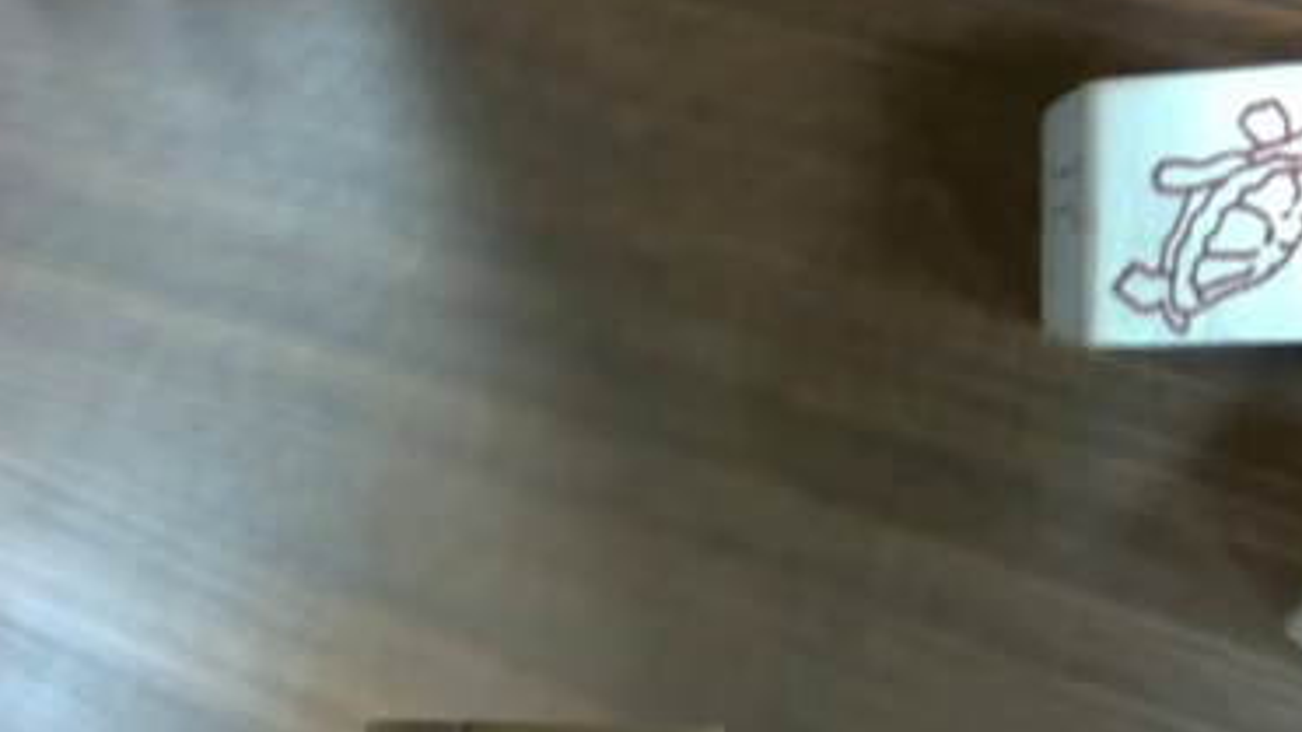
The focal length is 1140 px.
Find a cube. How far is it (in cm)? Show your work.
Position in the image: (1212, 166)
Edges: (1212, 71), (1212, 344)
Size in pixels = 344 - 71 = 273 px
Actual size ≈ 3.0 cm
Distance = focal length * actual size / size in pixels = 1140 * 3.0 / 273 = 12.5 cm
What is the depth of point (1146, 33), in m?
0.150
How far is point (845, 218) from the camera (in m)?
0.163
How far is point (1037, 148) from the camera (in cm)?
15.5
